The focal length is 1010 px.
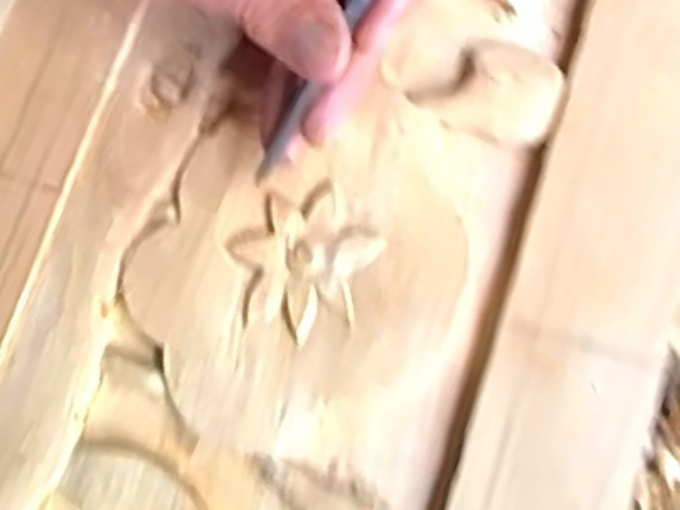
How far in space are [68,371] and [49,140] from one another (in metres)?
0.076

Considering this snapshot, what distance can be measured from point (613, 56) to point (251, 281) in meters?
0.136

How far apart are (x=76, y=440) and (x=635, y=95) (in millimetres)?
205

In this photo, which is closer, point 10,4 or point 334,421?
point 334,421

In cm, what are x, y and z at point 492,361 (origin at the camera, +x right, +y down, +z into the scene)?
(4.6, 3.1, 30.0)

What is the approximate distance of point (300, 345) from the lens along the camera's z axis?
316 millimetres

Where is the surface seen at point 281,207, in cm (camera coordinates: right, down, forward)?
(-1.8, -1.5, 32.6)

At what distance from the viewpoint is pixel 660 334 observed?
0.981 ft

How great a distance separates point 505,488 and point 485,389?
29mm

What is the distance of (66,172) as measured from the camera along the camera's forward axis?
1.116 ft

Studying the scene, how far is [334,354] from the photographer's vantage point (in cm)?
31.4

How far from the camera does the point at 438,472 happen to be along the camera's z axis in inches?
12.13

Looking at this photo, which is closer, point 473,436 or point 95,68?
point 473,436

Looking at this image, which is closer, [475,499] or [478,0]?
[475,499]

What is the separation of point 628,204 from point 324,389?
0.110 m

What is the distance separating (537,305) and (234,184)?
0.105 m

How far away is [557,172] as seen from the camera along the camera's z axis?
1.022ft

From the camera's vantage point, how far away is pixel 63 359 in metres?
0.331

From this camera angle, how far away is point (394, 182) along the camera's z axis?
1.047ft

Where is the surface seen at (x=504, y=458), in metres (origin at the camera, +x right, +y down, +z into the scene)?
(0.048, 0.059, 0.296)

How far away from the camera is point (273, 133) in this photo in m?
0.311
